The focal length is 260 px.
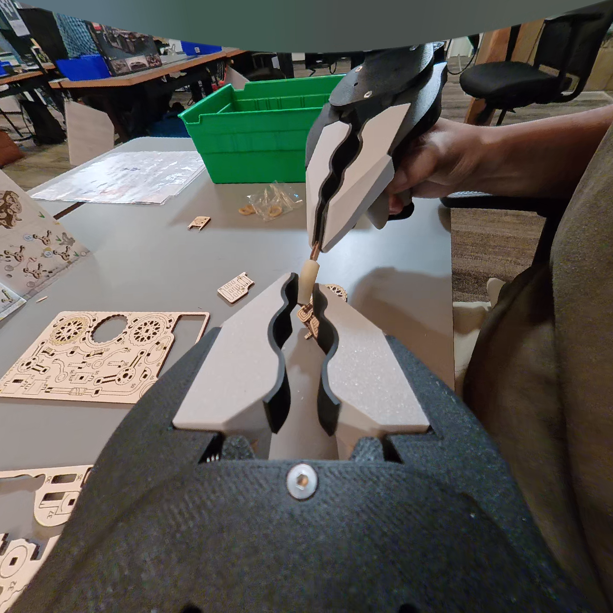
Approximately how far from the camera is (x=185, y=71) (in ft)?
7.148

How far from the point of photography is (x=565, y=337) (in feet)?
0.491

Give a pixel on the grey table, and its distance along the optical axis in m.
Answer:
[166,265], 0.312 m

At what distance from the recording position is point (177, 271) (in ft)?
0.991

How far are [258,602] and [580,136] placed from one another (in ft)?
1.178

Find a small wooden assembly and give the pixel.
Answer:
(308, 320)

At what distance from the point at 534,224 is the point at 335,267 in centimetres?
176.2

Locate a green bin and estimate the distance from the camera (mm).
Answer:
(258, 132), 370 mm

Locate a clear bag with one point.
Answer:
(272, 202)

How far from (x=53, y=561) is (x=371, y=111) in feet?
0.787

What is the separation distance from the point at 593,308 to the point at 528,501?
11.9cm

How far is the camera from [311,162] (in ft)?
0.587

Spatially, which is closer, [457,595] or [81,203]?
[457,595]

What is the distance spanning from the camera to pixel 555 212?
0.301 m

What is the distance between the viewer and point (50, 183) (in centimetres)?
51.8

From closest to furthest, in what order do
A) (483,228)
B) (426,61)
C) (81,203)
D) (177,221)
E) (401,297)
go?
(426,61)
(401,297)
(177,221)
(81,203)
(483,228)

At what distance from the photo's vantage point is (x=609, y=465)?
0.375ft

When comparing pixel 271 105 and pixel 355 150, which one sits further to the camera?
pixel 271 105

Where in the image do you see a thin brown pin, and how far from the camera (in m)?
(314, 253), 0.155 m

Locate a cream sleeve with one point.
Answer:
(307, 282)

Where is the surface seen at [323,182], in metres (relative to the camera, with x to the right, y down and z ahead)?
(0.011, -0.079, 0.163)

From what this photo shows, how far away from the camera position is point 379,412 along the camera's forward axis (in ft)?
0.221

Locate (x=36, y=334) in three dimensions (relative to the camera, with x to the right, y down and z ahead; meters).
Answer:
(-0.269, 0.028, 0.256)
